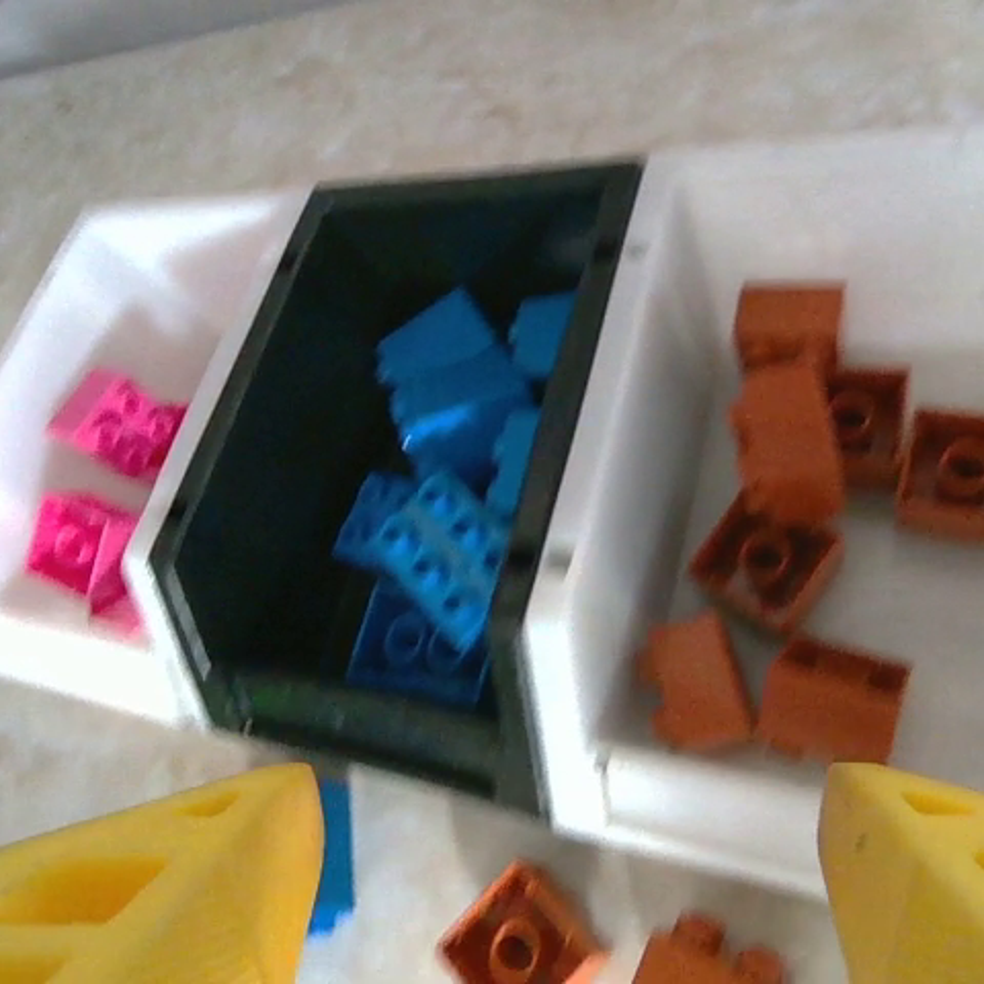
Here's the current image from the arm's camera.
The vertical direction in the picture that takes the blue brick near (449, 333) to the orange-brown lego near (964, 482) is down.
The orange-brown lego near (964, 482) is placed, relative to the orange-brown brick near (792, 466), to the right in this shot.
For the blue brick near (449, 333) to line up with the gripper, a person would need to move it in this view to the right.
